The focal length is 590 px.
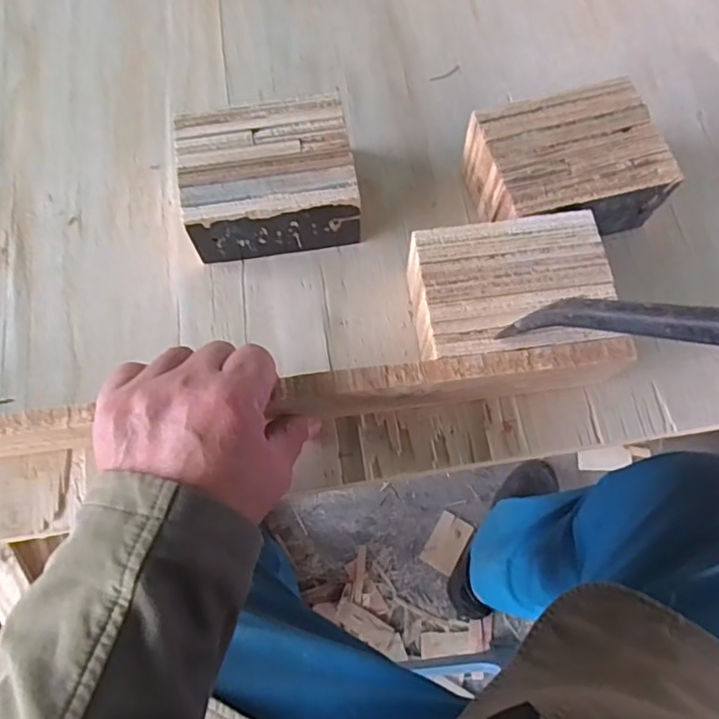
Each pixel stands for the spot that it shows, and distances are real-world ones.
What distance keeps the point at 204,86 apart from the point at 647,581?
54.7 centimetres

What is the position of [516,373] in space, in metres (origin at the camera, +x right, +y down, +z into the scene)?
(0.093, 0.008, 0.350)

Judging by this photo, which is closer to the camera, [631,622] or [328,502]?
[631,622]

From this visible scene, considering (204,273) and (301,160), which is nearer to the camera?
(301,160)

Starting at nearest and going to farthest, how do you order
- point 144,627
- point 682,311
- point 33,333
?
point 682,311
point 144,627
point 33,333

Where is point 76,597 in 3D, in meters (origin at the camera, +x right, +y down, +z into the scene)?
(-0.132, 0.111, 0.275)

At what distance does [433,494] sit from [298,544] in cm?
24.7

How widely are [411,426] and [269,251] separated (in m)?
0.169

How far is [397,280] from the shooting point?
44.0 cm

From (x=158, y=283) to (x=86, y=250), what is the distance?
0.067m

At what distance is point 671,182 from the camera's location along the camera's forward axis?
39.8 cm

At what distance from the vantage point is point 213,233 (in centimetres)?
41.3

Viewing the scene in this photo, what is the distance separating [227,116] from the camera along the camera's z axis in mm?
418

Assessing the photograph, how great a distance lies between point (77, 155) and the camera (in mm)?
485

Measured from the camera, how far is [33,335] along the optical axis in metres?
0.436

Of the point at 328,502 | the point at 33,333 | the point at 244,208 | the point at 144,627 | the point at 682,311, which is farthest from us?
the point at 328,502

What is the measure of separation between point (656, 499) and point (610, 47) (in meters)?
0.402

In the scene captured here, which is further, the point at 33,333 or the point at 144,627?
the point at 33,333

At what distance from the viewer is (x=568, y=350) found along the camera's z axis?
0.355 meters

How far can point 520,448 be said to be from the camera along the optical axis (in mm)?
400

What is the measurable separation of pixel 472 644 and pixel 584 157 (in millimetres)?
800

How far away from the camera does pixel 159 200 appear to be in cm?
46.8

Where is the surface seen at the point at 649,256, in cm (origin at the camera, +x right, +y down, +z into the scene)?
(22.1, -7.8, 44.9)
